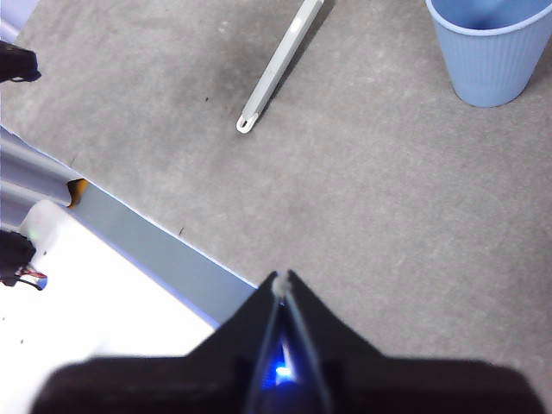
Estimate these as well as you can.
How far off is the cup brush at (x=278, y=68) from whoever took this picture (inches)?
16in.
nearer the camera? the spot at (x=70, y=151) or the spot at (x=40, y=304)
The spot at (x=40, y=304).
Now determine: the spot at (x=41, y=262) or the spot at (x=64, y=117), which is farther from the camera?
The spot at (x=64, y=117).
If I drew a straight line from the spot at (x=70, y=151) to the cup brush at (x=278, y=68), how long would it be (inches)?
13in.
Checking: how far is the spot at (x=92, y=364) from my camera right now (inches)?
2in.
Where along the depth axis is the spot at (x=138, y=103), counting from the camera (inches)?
20in.
